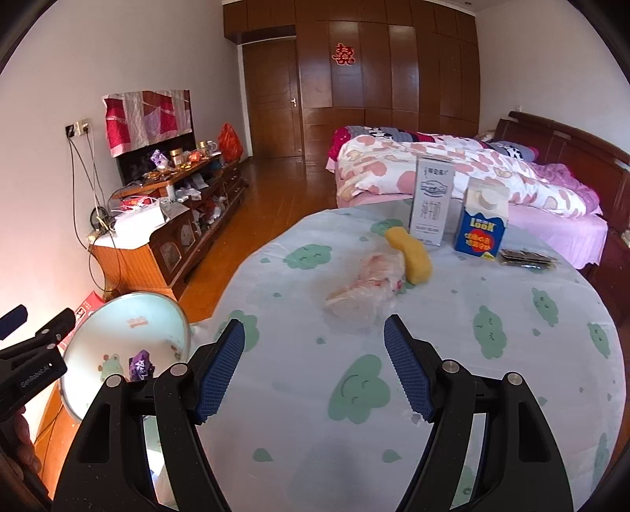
[request] distance from camera to the tall white carton at x=431, y=205 in feet?
[reply] I'd estimate 1.0 feet.
[request] the point at x=384, y=68 or the green cloud-print cloth at x=453, y=315 nearer to camera
[reply] The green cloud-print cloth at x=453, y=315, by the look of it.
[request] Which sits further from the lens, the blue carton at x=482, y=225 or the bed at x=473, y=169?
[reply] I think the bed.
[request] From the green cloud-print cloth at x=453, y=315, how far is the bed at x=473, y=169 in feet?
[reply] Approximately 3.2 feet.
[request] what depth is the point at x=239, y=114 at
Use feet.
[reply] Close to 10.5 feet.
[request] Quick one: the point at x=499, y=123 or the point at x=174, y=73, which is farther out from the camera?
[reply] The point at x=499, y=123 is further.
[request] what is distance of the point at x=246, y=110 to the camera
Use feet.
[reply] Depth: 10.8 feet.
[request] What's the depth of the point at x=267, y=253 in this frame in feet?
[reply] 1.1 feet from the camera.
